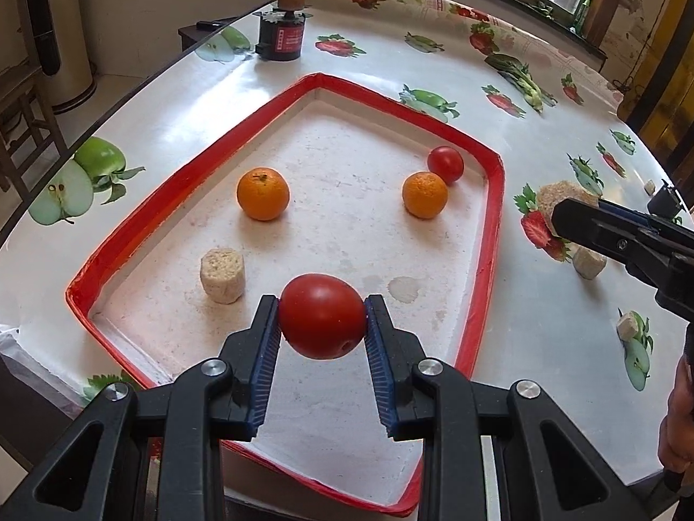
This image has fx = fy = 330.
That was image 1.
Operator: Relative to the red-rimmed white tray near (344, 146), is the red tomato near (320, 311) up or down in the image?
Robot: Down
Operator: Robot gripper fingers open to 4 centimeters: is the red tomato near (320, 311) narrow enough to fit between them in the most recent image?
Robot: Yes
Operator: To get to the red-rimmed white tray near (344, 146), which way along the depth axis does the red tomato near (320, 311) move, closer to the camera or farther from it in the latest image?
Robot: Farther
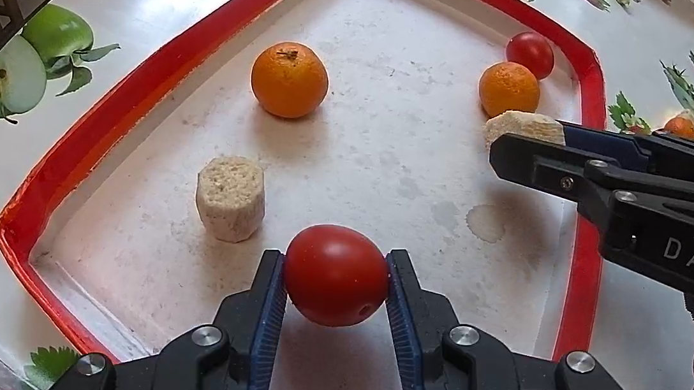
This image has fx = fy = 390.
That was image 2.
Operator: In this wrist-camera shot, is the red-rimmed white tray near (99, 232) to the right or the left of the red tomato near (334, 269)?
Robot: Left
